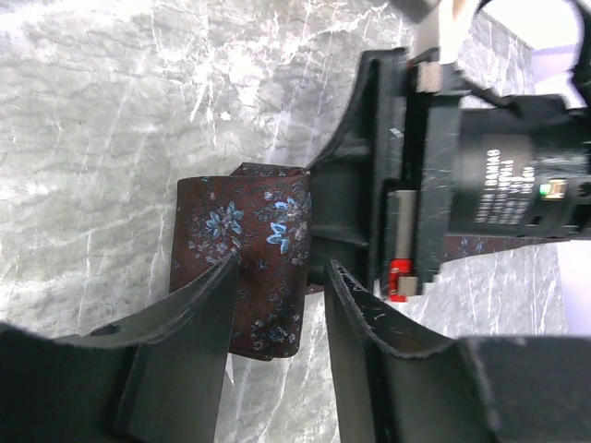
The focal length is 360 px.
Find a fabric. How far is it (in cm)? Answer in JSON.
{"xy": [251, 214], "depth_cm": 15.0}
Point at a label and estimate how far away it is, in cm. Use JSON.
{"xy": [508, 174], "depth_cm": 13.5}
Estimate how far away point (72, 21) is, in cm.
16.8
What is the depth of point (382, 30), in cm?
32.9
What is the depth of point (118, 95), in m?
0.177
